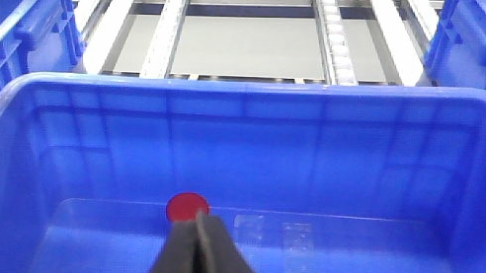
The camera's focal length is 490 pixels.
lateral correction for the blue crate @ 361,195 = right
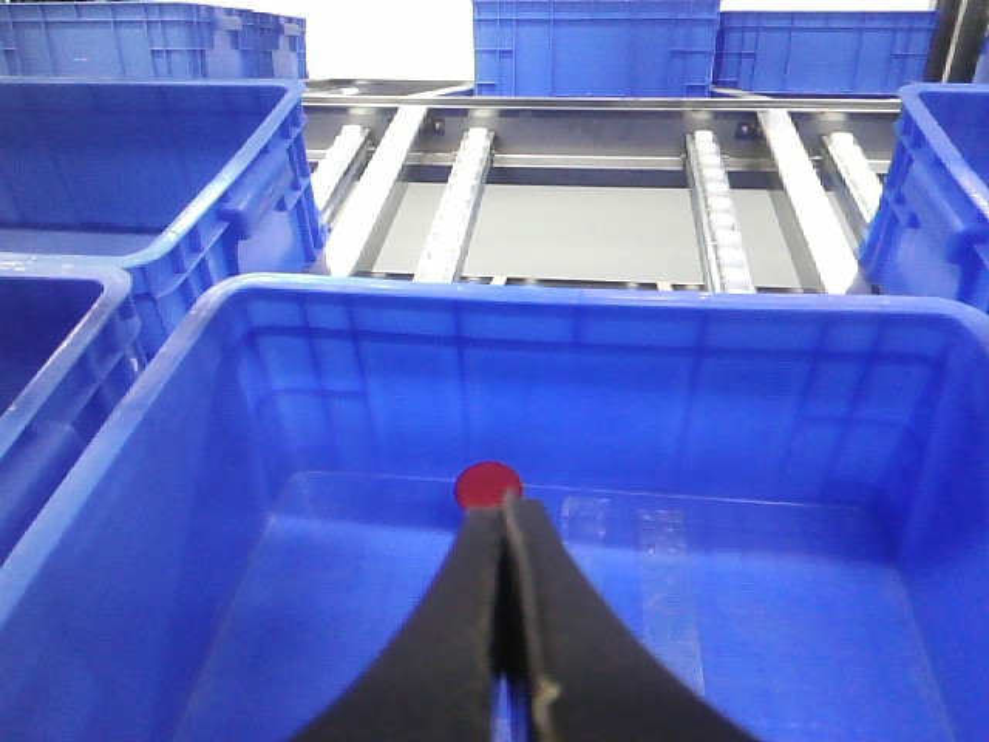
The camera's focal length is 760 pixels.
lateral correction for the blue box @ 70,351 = left
